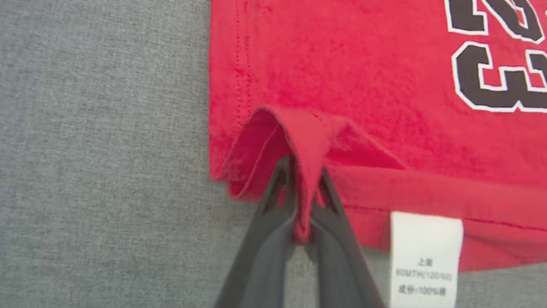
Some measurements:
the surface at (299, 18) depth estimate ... 17.0 cm
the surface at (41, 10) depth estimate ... 14.1 cm
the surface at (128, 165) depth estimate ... 14.0 cm
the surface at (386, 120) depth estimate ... 17.0 cm
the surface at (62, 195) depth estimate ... 13.4 cm
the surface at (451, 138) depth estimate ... 17.8 cm
